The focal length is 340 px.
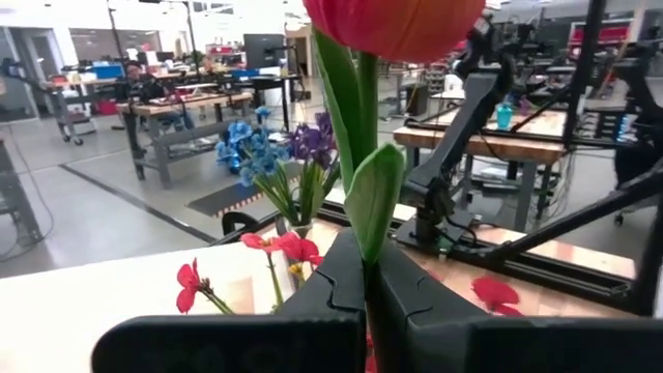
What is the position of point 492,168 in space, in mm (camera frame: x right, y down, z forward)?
(1407, -187, 2964)

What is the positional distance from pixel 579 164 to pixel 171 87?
4.57 m

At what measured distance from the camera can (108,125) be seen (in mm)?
5432

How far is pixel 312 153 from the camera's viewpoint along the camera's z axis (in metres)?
0.50

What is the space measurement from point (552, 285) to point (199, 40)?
16.829ft

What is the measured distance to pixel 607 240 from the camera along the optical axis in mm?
2184

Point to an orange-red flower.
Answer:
[394, 25]

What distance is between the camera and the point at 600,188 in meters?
2.96

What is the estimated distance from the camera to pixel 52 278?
423 millimetres

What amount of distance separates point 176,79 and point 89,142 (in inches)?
83.79

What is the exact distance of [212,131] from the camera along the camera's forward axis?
377.0cm

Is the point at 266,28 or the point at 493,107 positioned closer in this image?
the point at 493,107

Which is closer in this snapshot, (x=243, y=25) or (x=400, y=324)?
(x=400, y=324)

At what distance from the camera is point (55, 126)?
5.12 meters

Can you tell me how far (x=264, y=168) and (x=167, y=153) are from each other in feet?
11.23

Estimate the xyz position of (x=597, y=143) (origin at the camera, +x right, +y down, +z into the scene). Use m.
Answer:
(1.146, -0.200, 1.444)

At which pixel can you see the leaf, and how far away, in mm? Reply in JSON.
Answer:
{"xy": [374, 197], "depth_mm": 85}

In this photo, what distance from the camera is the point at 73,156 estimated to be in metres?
4.44

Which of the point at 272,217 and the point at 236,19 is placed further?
the point at 236,19
